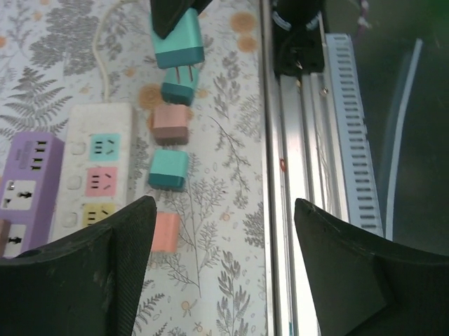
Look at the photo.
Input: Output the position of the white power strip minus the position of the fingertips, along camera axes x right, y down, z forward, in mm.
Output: (-144, -12, 164)
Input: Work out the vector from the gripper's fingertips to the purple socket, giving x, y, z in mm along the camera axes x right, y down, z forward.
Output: (-220, -32, 170)
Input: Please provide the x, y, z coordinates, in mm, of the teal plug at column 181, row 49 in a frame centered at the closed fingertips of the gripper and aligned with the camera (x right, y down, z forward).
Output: (-37, -123, 90)
